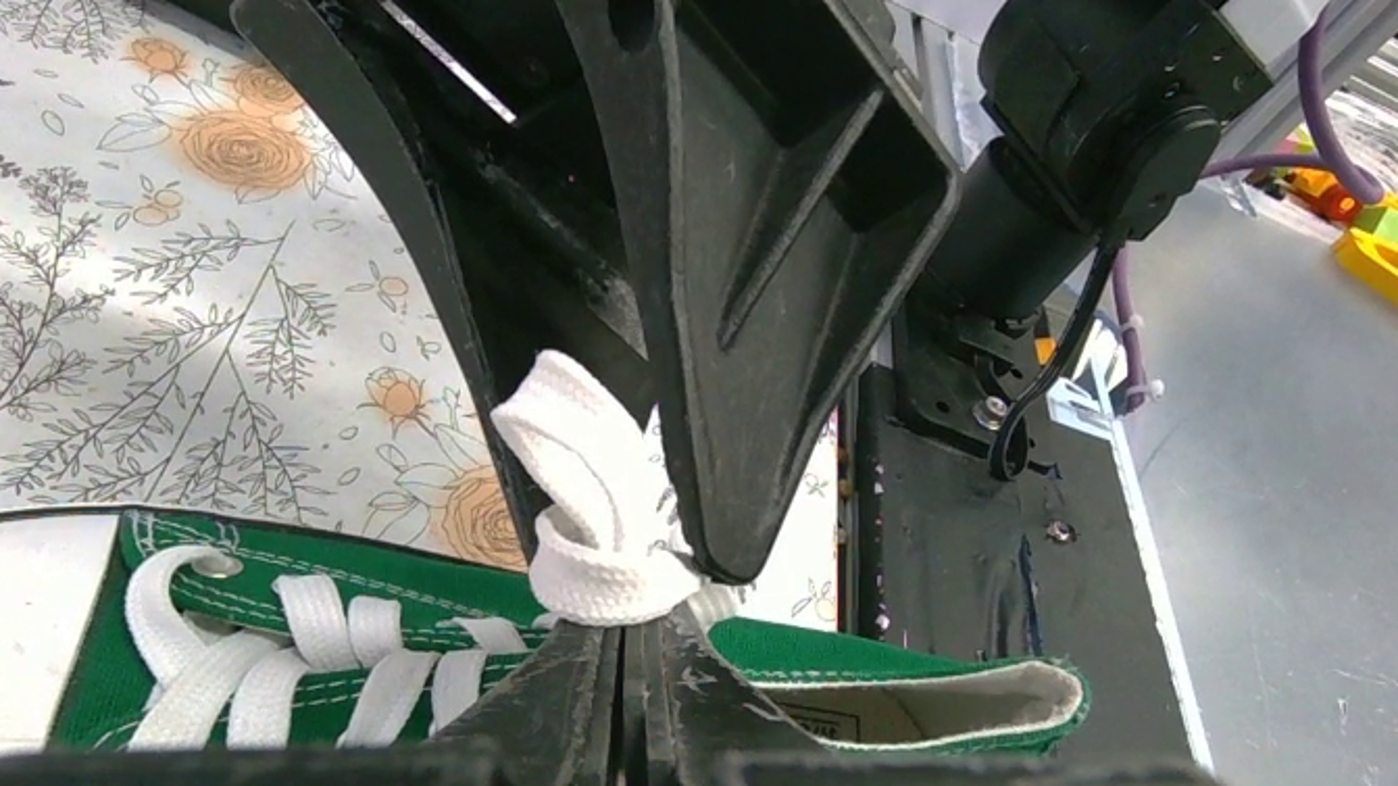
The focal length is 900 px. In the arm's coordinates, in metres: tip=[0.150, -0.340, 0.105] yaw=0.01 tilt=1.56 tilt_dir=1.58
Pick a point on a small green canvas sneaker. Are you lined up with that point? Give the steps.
Small green canvas sneaker: pixel (101, 630)
Spot straight below the gripper: (635, 597)
Offset right in the image ≈ -0.089 m
Offset up in the image ≈ 0.005 m (measured parallel to the ground, though from here the point appears below the landing spot)
Image right, in the arm's axes = (cos(yaw), sin(yaw)) = (cos(0.01), sin(0.01)) = (1.000, 0.010)
Image up, in the arm's axes = (-sin(yaw), cos(yaw)) = (-0.010, 1.000)
Move = offset right · image right + offset up · image up = -0.089 · (1.000, 0.010) + 0.005 · (-0.010, 1.000) = (-0.089, 0.004) m
Target = tip + move = (0.150, -0.340) + (-0.089, 0.004) = (0.061, -0.336) m
Length of the move = √((-0.089)² + 0.004²) = 0.089 m
Lined up (within 0.02 m)? 0.089 ≥ 0.02, so no
